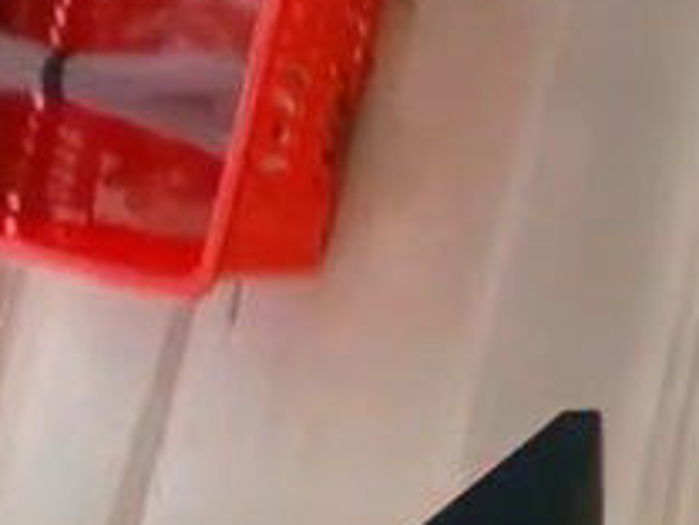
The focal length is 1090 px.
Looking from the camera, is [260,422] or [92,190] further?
[92,190]

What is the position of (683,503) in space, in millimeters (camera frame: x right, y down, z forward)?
(76, 56, 240)

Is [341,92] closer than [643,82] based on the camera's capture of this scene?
No

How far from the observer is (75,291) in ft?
1.150

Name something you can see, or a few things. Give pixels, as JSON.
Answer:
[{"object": "red basket", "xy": [65, 52]}]

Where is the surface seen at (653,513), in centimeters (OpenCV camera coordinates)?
(7.0, 5.8, 24.4)

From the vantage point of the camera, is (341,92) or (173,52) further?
(173,52)

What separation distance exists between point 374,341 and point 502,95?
7.2 cm

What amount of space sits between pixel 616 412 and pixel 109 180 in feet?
0.555

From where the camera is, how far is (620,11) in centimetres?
27.0

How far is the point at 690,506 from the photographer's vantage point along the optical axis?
239 millimetres

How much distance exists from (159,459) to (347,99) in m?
0.113

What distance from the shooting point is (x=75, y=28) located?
362 mm

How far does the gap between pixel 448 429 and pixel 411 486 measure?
18 mm

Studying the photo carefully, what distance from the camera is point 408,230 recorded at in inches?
11.52

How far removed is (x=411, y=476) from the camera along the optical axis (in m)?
0.280

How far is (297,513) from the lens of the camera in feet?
0.972

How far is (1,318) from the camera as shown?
1.195ft
